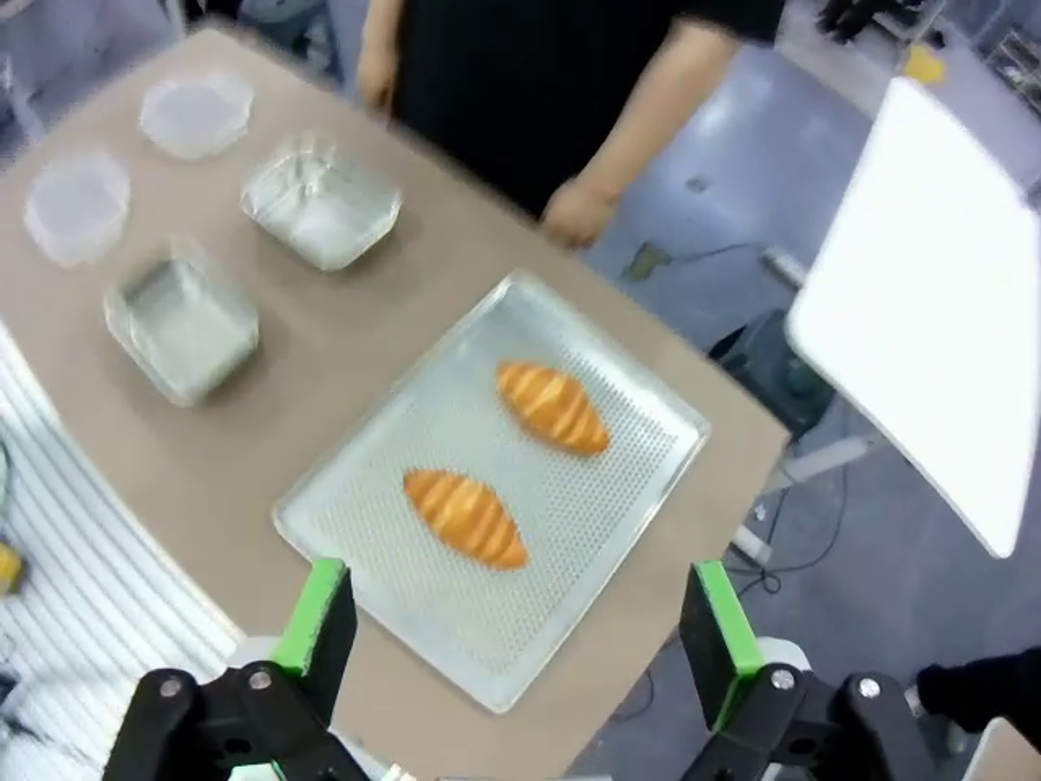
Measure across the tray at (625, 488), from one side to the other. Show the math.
True size ≈ 30.8 cm
Opposite edges: (392, 395), (611, 578)
Size in the image = √((611 - 392)² + (578 - 395)²) = 285 px
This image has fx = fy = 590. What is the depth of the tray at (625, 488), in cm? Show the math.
Distance = focal length · true size / size in the image = 590 · 30.8 / 285 = 63.8 cm
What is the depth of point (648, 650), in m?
0.590
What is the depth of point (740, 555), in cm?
157.9
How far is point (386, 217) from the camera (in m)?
0.689
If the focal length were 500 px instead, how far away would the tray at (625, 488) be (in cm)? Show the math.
Distance = focal length · true size / size in the image = 500 · 30.8 / 285 = 54.0 cm
